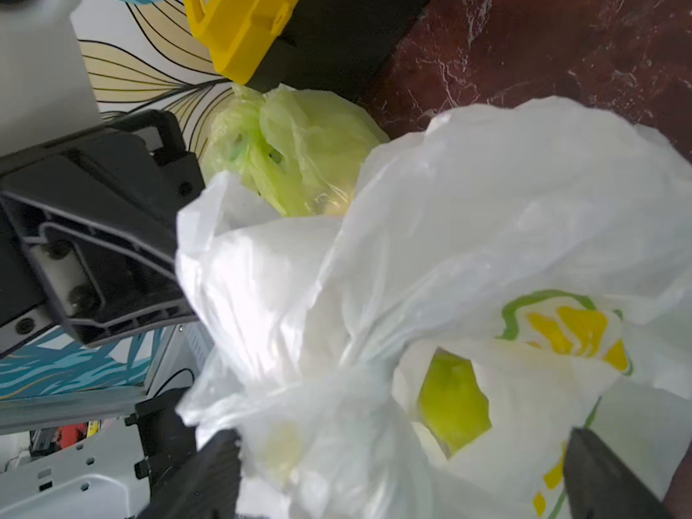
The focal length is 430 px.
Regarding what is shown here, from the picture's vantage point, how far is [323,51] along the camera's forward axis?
40.3 centimetres

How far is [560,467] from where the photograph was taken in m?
0.146

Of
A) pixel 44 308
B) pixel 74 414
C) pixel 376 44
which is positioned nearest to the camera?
pixel 44 308

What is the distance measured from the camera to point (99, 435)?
41.9 centimetres

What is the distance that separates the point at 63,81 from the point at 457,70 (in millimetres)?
318

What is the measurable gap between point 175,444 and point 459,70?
40.6 centimetres

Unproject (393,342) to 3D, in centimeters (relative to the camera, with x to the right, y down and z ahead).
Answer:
(1.1, 1.7, 9.8)

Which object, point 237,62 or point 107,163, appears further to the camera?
point 237,62

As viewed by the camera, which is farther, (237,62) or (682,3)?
(237,62)

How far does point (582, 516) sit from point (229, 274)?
0.300ft

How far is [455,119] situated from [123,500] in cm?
41.2

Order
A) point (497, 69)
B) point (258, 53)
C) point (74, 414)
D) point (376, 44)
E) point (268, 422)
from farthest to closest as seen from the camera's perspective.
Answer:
point (74, 414)
point (376, 44)
point (258, 53)
point (497, 69)
point (268, 422)

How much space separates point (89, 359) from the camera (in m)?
0.745

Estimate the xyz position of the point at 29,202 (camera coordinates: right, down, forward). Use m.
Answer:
(-0.096, -0.018, 0.144)

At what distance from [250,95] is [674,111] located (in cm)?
36.0

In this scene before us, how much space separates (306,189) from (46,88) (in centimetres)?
21.2

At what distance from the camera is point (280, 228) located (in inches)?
4.38

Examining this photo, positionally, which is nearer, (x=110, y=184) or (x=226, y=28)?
(x=110, y=184)

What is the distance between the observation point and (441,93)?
1.289ft

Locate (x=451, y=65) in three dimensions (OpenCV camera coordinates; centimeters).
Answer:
(10.2, -17.5, 38.7)

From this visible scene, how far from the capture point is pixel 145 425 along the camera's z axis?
432 millimetres

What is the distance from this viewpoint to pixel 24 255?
0.537ft

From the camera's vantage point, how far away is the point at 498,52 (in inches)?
13.74
